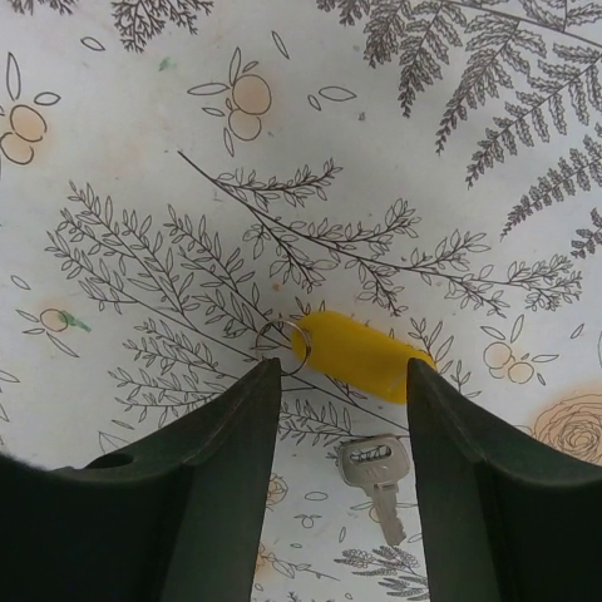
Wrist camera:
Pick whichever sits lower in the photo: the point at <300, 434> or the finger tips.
The point at <300, 434>.
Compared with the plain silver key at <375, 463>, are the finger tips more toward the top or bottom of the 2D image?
Top.
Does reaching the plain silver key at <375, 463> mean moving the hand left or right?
Right.
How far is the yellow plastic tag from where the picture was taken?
15 cm.
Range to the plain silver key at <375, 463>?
18 cm.
